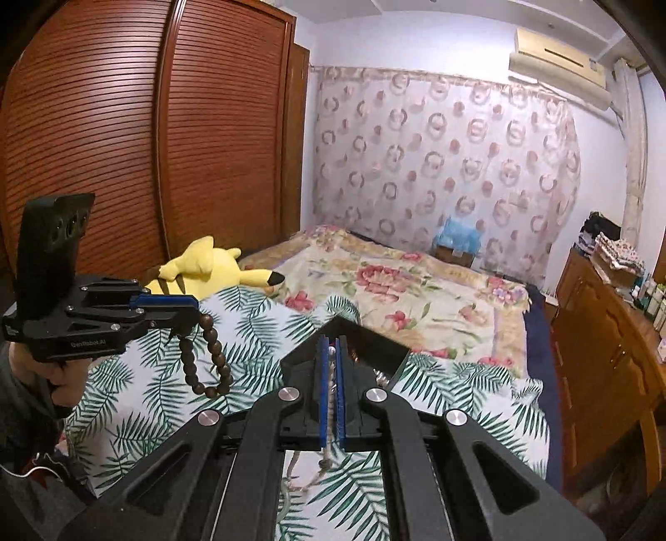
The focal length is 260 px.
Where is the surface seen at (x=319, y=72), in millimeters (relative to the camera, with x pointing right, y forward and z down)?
(-112, 1792, -1934)

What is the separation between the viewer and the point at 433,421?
0.07m

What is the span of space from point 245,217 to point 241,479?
52.18 inches

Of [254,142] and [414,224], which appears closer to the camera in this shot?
[254,142]

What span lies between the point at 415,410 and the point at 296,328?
1.272 feet

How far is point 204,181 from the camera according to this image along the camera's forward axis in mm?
947

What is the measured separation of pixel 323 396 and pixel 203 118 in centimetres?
115.1

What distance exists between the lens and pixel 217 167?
0.98m

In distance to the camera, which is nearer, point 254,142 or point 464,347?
point 464,347

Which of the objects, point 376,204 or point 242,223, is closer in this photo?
point 242,223

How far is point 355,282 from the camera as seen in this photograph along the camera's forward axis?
1155mm

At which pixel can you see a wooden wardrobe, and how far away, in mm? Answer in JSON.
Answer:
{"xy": [146, 146], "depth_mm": 677}

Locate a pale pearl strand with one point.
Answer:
[331, 391]

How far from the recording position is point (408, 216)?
6.638 ft

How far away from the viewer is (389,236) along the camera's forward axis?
7.134 feet

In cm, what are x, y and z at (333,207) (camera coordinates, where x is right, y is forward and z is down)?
(1.2, 233.9, -68.9)

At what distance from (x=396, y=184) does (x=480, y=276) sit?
1086 mm

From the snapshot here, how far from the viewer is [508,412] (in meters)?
0.28

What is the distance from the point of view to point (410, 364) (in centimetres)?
37.9

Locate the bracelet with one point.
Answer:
[206, 362]
